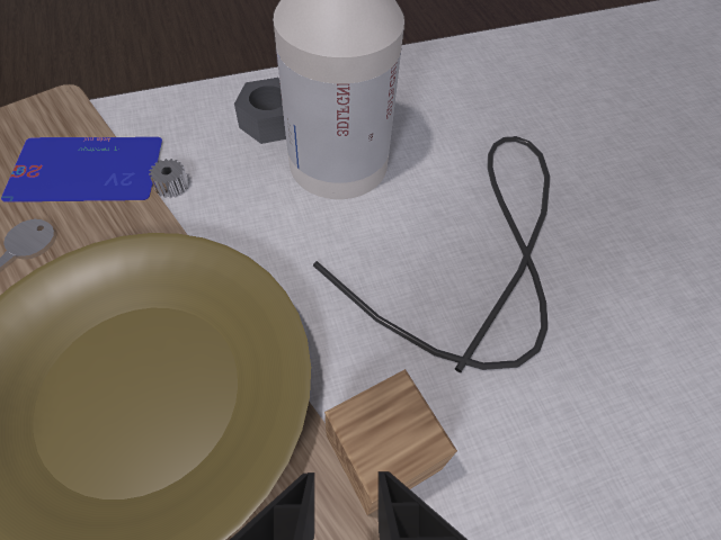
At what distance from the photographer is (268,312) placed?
0.814 ft

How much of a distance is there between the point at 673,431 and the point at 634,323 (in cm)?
5.8

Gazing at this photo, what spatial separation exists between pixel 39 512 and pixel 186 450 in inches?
2.30

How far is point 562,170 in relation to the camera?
0.334m

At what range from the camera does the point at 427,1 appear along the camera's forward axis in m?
1.996

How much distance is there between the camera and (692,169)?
340mm

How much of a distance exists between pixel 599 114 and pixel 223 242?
11.07 inches

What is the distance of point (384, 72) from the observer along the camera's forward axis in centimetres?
24.8

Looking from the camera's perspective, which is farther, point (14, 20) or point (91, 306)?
point (14, 20)

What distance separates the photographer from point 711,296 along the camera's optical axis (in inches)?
11.22

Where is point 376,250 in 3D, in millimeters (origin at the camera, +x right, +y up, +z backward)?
(9, 11, -293)

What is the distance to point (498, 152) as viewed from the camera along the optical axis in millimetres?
341

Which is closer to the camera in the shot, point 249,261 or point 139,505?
point 139,505

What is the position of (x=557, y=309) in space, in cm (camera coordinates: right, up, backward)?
(10.8, -2.2, -27.6)

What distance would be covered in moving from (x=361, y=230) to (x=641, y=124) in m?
0.226

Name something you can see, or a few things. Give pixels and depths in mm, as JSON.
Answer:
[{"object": "nut", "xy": [258, 119], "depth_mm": 319}, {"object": "bottle", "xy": [338, 90], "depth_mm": 245}, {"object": "key", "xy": [27, 241], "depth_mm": 281}, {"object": "plate", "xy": [147, 392], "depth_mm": 237}, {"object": "gear", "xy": [169, 178], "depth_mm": 299}, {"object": "cube", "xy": [388, 437], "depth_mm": 196}]

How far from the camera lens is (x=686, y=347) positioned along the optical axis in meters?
0.267

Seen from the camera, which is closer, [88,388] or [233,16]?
[88,388]
